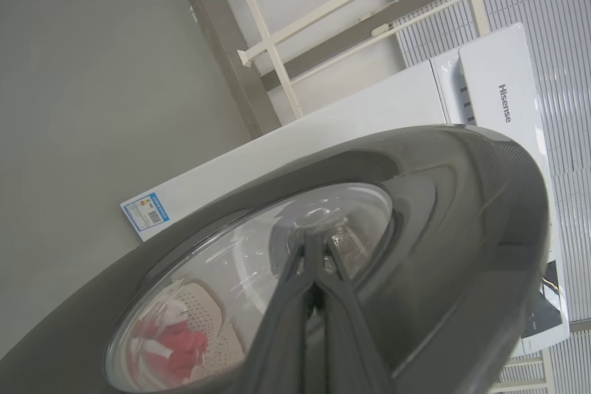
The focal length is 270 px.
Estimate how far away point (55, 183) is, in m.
0.493
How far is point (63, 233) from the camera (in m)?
0.493
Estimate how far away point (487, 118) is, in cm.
37.0
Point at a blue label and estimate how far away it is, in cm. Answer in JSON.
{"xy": [147, 211], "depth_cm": 59.3}
